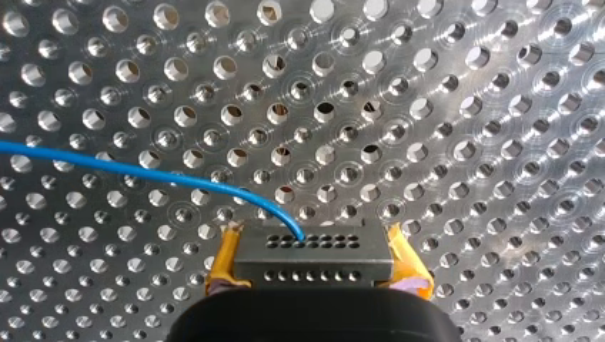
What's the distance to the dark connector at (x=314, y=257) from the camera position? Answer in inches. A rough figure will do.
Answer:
Its depth is about 4 inches.
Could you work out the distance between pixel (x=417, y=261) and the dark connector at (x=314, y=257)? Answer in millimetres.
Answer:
About 30 millimetres apart.
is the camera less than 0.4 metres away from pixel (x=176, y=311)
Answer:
yep
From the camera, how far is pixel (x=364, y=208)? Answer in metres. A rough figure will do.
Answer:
Estimated at 0.21 metres.
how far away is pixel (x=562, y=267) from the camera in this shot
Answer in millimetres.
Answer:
About 219 millimetres from the camera.
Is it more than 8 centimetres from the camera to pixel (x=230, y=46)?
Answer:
yep
